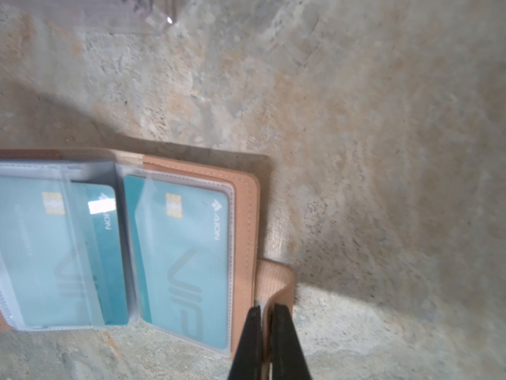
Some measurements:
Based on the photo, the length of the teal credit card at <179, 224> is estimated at 8.3 centimetres.
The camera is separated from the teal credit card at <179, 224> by 11.6 centimetres.
